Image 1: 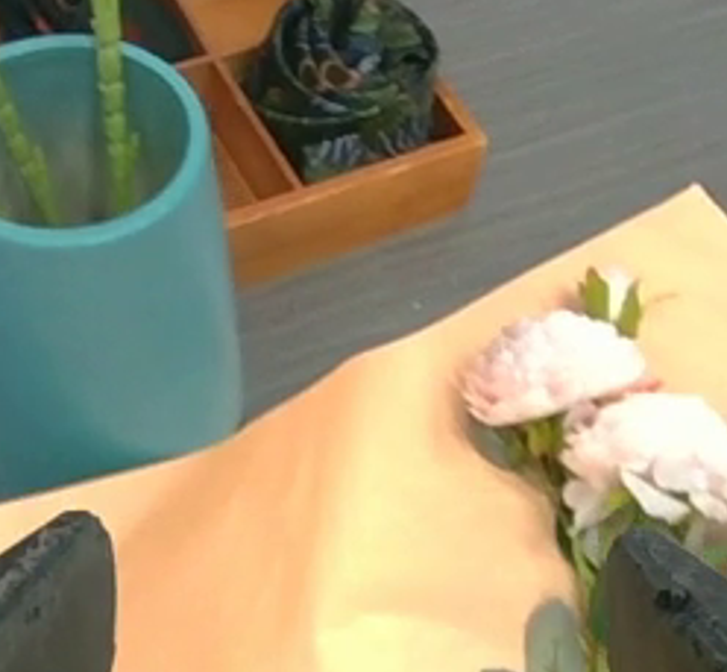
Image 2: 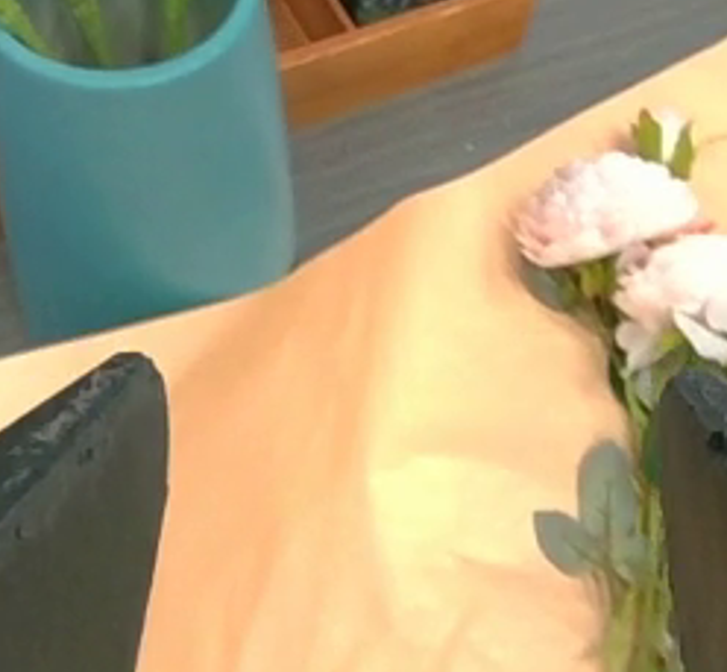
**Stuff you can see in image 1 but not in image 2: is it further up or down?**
Up

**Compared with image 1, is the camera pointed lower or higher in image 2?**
Lower

